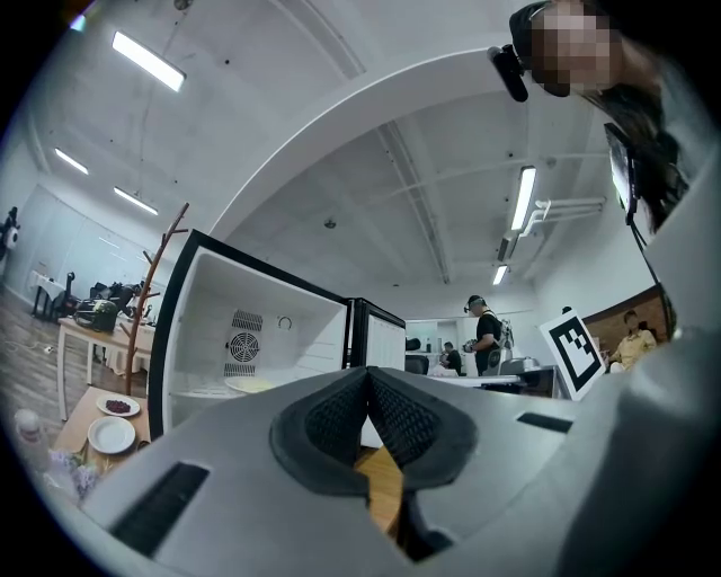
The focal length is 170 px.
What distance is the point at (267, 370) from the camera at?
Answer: approx. 1.4 ft
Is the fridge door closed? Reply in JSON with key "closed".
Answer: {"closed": false}
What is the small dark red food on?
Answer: A white plate
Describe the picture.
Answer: A fisheye view past a gripper's dark jaws shows an open, mostly empty small fridge, white plates on a table to the left, and several people in a white-ceilinged room.
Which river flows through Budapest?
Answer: The Danube flows through Budapest.
